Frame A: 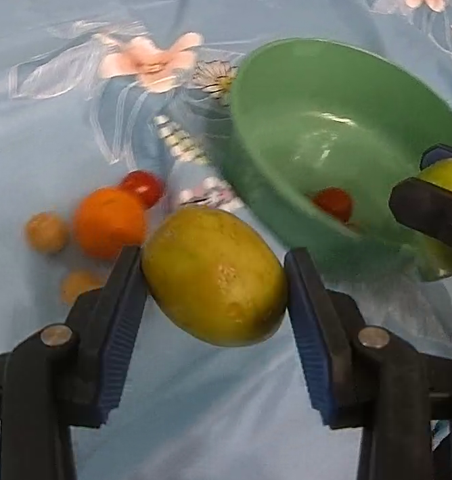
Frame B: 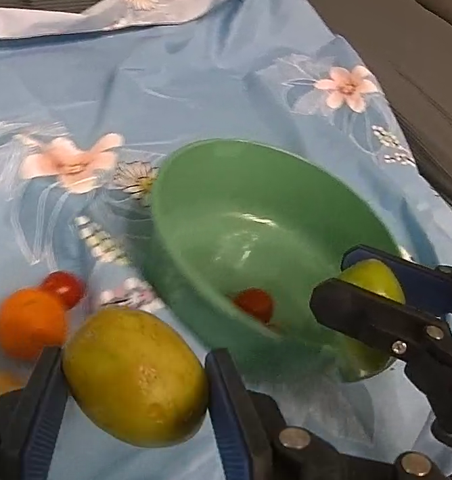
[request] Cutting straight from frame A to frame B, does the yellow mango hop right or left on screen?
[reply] left
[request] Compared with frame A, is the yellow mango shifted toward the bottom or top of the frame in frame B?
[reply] bottom
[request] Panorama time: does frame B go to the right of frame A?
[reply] yes
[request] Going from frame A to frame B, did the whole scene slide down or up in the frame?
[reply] down
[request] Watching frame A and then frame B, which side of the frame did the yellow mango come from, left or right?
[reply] right
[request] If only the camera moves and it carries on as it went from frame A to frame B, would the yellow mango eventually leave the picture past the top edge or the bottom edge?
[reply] the bottom edge
